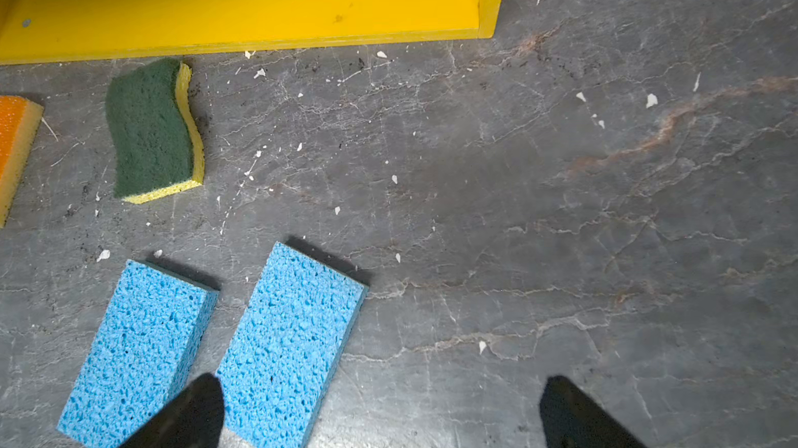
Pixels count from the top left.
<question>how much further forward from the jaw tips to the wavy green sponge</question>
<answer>It's 21.3 centimetres.</answer>
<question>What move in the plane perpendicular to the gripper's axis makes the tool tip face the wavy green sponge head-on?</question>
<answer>19.7 centimetres to the left and 0.3 centimetres up to line up with the wavy green sponge.</answer>
